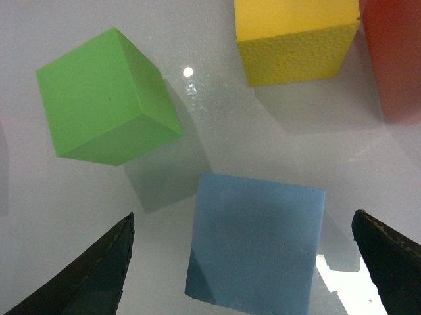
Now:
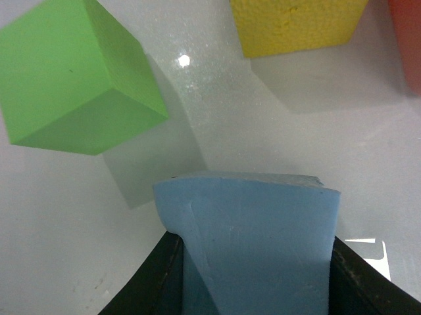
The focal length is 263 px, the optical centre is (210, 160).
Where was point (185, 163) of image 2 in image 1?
[196, 174]
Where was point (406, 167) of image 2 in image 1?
[384, 182]
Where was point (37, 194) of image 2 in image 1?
[62, 199]
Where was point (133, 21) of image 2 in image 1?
[153, 51]
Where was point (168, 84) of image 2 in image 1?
[182, 106]
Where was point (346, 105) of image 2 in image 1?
[334, 128]
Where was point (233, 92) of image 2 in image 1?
[238, 114]
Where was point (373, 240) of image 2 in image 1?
hidden
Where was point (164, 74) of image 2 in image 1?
[179, 97]
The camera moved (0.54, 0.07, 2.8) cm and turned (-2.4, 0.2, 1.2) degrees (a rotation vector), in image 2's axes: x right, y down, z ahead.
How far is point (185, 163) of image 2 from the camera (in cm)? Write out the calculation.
In image 1: (196, 174)
Lens distortion: small
Without the rotation = (196, 174) rotated by (2.4, -0.2, -1.2) degrees = (195, 163)
Shift in x = 195 - 185 = 10 px
Pixels from centre = 195 - 210 = -15 px
Depth = (focal length × move right - pixels from centre × move ahead) / shift = (263 × 0.54 - (-15) × 2.8) / 10 = (142.02 - (-42)) / 10 = 184.02 / 10 = 18.4 cm
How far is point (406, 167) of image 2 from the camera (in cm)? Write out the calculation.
In image 1: (384, 182)
Lens distortion: small
Without the rotation = (384, 182) rotated by (2.4, -0.2, -1.2) degrees = (383, 167)
Shift in x = 383 - 406 = -23 px
Pixels from centre = 383 - 210 = 173 px
Depth = (focal length × move right - pixels from centre × move ahead) / shift = (263 × 0.54 - 173 × 2.8) / (-23) = (142.02 - 484.4) / (-23) = -342.38 / (-23) = 14.9 cm
